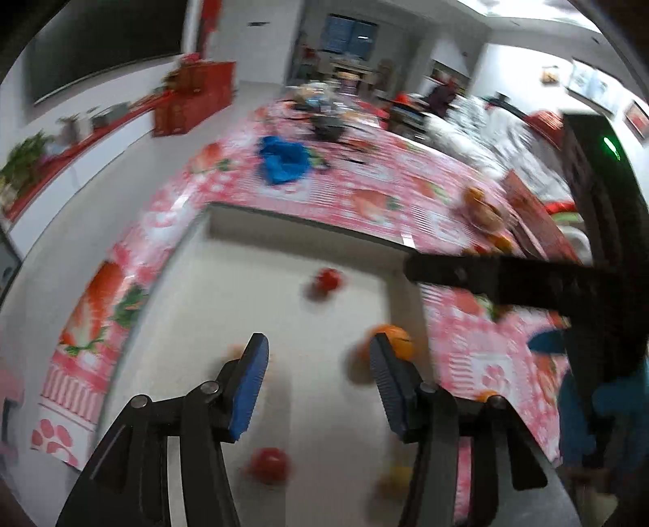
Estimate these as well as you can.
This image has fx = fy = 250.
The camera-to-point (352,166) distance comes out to forty centimetres.
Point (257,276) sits twenty-two centimetres from the camera.
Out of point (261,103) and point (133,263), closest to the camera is point (133,263).
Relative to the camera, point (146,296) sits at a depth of fourteen centimetres.
